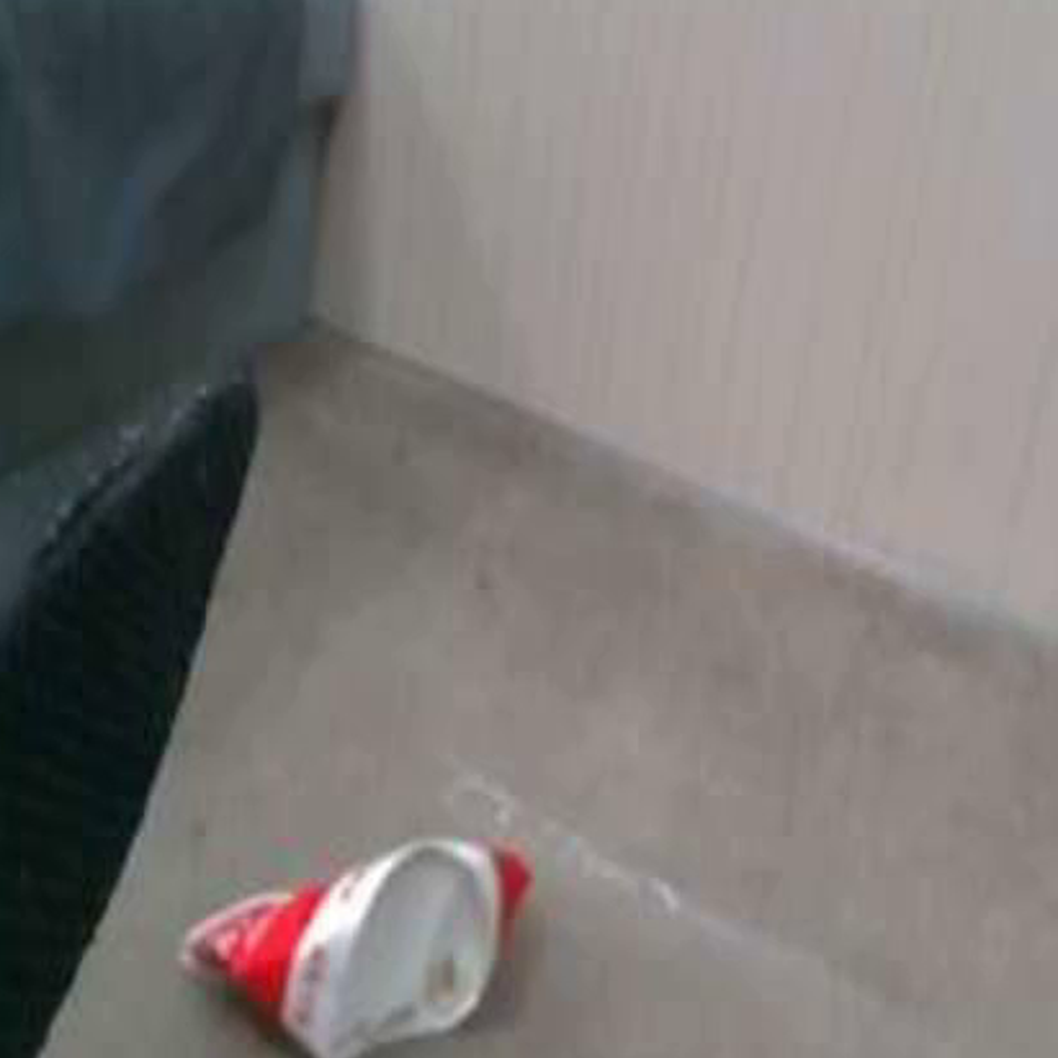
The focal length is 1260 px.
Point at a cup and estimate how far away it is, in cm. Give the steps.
Pixel: (361, 948)
Endpoints: (241, 1003), (523, 904)
Size in pixels = √((523 − 241)² + (1003 − 904)²) = 299 px
Real size ≈ 13.4 cm
Distance from the camera = focal length × real size ÷ size in pixels = 1260 × 13.4 ÷ 299 = 56.5 cm
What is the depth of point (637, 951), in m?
0.66
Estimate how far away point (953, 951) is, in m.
0.71
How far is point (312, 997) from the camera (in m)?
0.55
